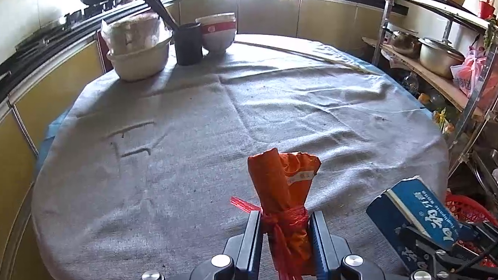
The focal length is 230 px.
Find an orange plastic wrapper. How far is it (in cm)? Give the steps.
Position in the image: (280, 178)
Edge pixels: (277, 271), (284, 153)
Apparent size = √((284 − 277)² + (271 − 153)²) = 118 px
Real size ≈ 6.0 cm
Depth = focal length × real size / apparent size = 230 × 6.0 / 118 = 11.7 cm
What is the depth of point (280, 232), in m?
0.10
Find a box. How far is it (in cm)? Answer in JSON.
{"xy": [405, 205], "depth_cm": 18.9}
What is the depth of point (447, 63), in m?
0.69
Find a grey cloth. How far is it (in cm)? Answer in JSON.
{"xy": [145, 164], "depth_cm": 27.7}
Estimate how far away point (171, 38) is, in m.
0.48
